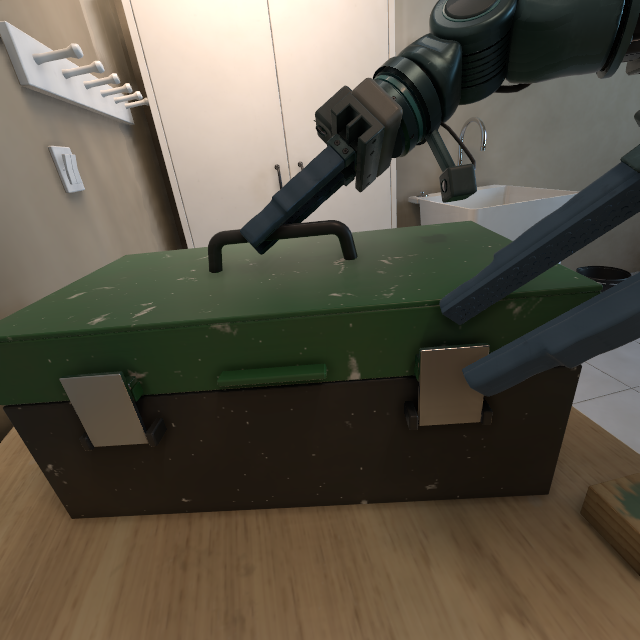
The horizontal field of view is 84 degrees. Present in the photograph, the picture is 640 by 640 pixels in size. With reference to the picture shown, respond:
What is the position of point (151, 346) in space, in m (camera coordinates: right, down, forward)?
(-0.108, 0.017, 0.226)

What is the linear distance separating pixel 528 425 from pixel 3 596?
395 mm

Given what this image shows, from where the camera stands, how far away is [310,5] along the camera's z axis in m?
1.19

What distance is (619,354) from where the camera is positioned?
1884mm

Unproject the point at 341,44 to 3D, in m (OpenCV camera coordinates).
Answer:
(0.077, -0.983, 1.252)

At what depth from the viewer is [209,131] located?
1.27 metres

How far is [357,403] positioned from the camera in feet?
0.80

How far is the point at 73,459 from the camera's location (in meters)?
0.27

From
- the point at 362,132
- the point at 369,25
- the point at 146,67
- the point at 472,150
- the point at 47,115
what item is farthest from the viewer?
the point at 472,150

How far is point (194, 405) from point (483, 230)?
304mm

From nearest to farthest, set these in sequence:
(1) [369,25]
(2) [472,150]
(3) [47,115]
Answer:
(3) [47,115] < (1) [369,25] < (2) [472,150]

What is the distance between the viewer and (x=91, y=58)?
39.85 inches

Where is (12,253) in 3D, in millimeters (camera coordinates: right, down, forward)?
(-448, -97, 512)

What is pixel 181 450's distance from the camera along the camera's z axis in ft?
0.87

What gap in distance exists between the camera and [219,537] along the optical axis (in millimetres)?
276

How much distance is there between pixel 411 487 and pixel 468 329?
142 millimetres

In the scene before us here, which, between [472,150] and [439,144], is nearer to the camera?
[439,144]

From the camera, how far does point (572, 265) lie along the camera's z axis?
247.6 centimetres

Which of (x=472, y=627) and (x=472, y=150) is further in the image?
(x=472, y=150)

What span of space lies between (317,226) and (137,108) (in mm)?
1602

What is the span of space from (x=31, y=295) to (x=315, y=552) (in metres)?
0.56

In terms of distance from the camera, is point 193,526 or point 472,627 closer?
point 472,627

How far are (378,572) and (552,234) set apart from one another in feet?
0.78
